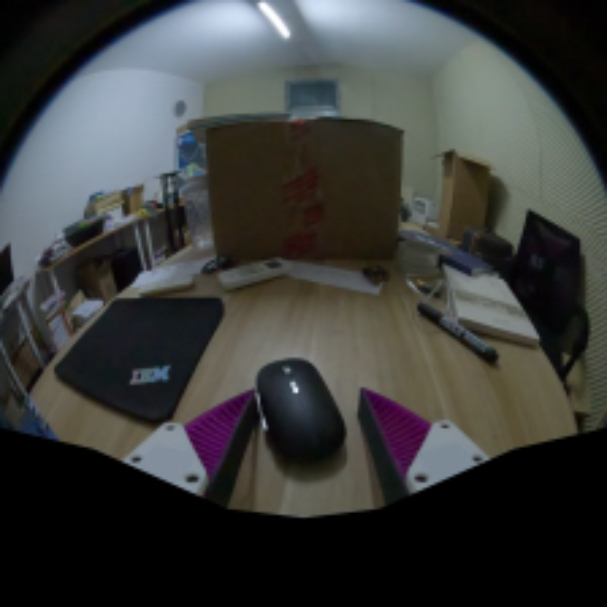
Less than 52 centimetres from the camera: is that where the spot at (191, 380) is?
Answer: yes
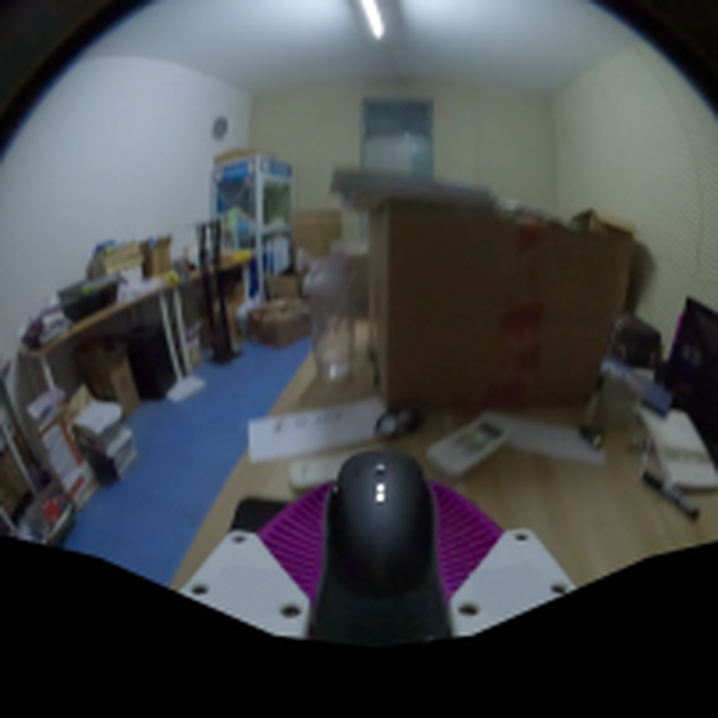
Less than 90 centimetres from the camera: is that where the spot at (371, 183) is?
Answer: yes
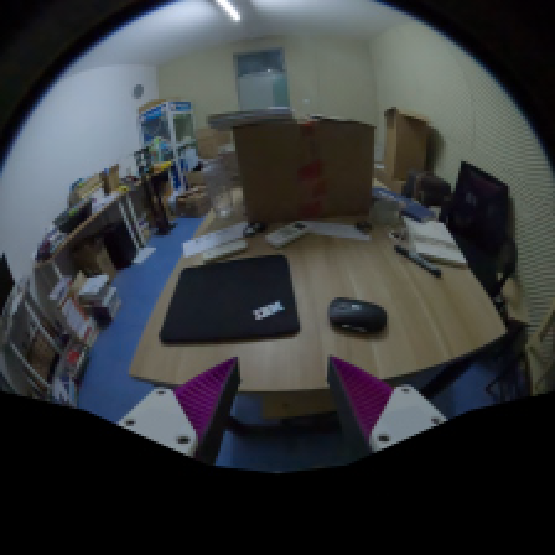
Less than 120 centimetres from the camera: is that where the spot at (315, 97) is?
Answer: no
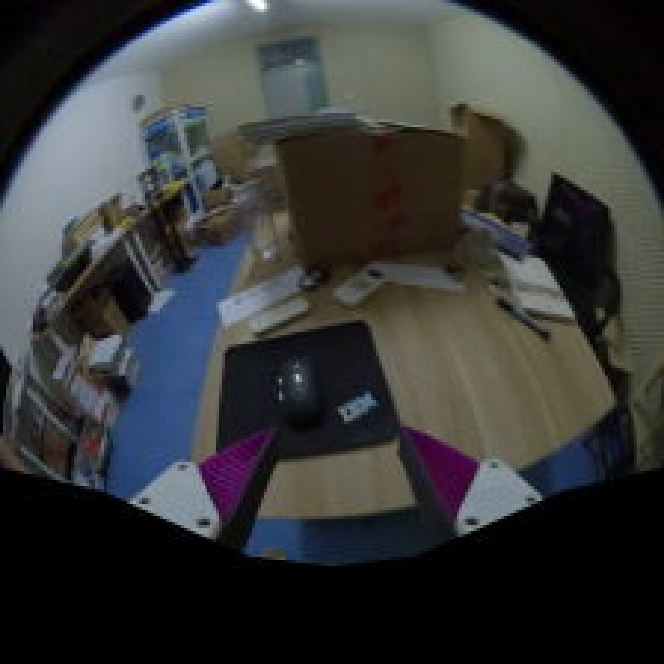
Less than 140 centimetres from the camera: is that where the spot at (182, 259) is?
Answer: no
